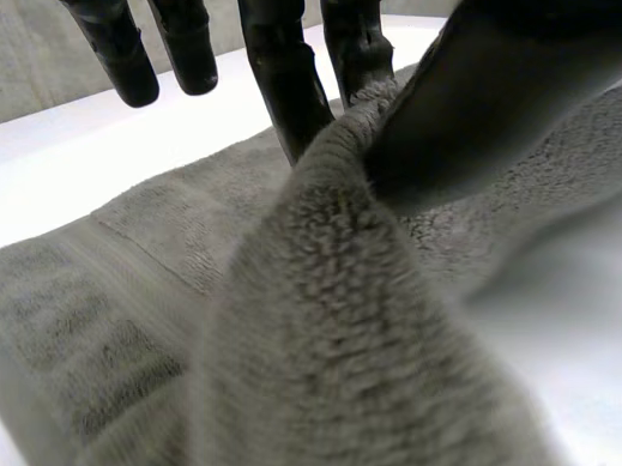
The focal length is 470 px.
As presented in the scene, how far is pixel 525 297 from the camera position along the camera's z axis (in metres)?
0.22

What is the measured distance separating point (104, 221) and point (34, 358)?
12.7cm

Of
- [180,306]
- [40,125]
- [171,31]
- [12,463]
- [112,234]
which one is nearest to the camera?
[171,31]

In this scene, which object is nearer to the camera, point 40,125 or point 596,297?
point 596,297

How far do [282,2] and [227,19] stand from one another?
0.76 m

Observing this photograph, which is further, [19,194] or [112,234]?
[19,194]

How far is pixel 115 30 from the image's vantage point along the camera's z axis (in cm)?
13.5

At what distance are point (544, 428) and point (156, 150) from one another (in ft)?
1.34

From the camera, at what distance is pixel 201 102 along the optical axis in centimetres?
58.5

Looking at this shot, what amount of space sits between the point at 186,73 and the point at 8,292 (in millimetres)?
203

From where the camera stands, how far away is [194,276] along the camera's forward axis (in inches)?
10.76

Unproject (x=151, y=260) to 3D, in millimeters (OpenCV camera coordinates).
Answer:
(-96, 17, 291)

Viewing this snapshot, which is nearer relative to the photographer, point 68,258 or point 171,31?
point 171,31

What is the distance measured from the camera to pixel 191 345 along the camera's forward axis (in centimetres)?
22.7

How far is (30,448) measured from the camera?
0.650 ft

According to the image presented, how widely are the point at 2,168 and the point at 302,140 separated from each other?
1.511 feet

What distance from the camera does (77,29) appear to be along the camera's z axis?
651 mm

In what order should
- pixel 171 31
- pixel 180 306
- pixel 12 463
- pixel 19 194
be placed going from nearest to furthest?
pixel 171 31, pixel 12 463, pixel 180 306, pixel 19 194

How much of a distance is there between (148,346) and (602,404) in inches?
7.81

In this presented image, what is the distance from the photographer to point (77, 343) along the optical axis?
0.24 m

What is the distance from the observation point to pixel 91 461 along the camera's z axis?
0.19 meters

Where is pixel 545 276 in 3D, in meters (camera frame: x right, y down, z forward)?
(0.119, 0.022, 0.230)

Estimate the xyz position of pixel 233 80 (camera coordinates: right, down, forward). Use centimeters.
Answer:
(-10.6, -20.9, 65.1)
